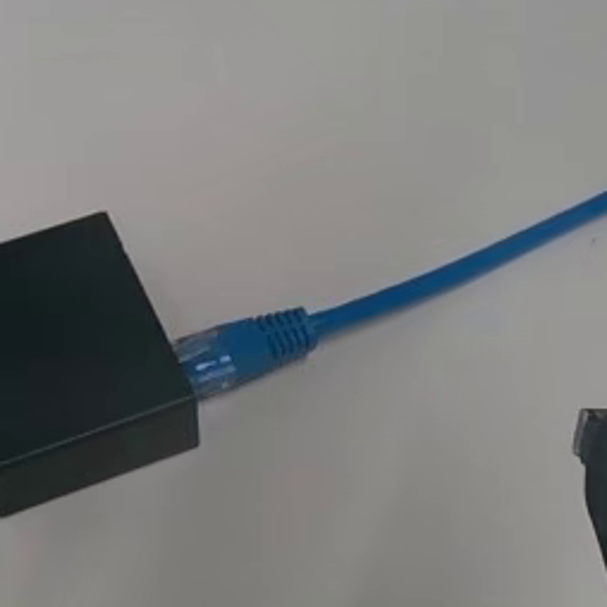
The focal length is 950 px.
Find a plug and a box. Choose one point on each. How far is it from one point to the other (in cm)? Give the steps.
Plug: pixel (240, 354), depth ≈ 19.6 cm
Box: pixel (56, 364), depth ≈ 18.6 cm
Difference in the image plane ≈ 3.7 cm
Depth difference = 19.6 - 18.6 = 1.0 cm
Total distance = √(difference in the image plane² + depth difference²) = √(3.7² + 1.0²) = 3.8 cm
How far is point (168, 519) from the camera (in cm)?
18.6
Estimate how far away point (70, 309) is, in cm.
19.3
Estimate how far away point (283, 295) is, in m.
0.215
